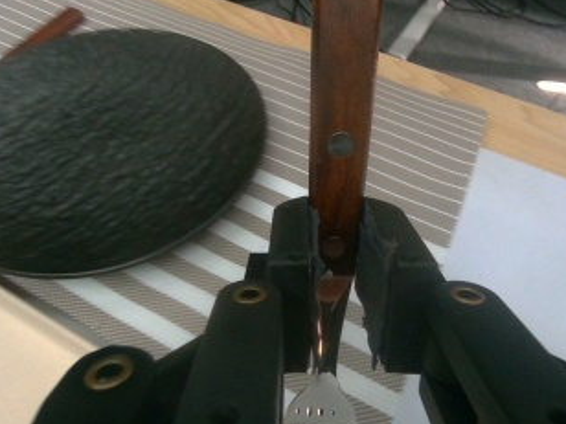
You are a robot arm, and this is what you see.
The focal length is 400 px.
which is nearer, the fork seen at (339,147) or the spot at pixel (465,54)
fork seen at (339,147)
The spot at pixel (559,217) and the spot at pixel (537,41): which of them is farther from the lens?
spot at pixel (537,41)
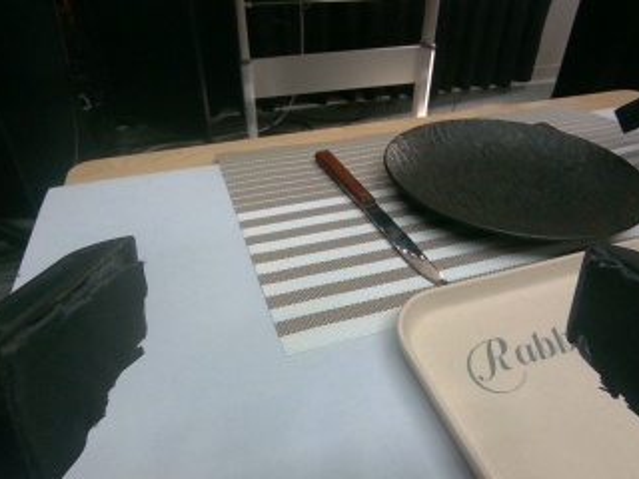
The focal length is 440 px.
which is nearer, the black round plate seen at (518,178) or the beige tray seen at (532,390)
beige tray
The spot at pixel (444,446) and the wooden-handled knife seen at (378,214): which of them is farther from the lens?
wooden-handled knife seen at (378,214)
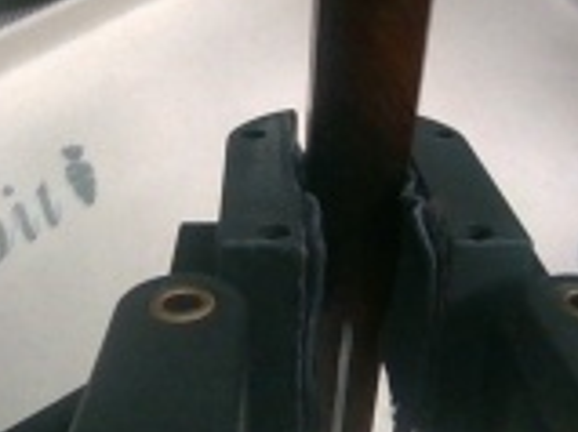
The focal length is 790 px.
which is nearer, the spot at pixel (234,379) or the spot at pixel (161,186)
spot at pixel (234,379)
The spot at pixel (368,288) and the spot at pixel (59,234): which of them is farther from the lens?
spot at pixel (59,234)
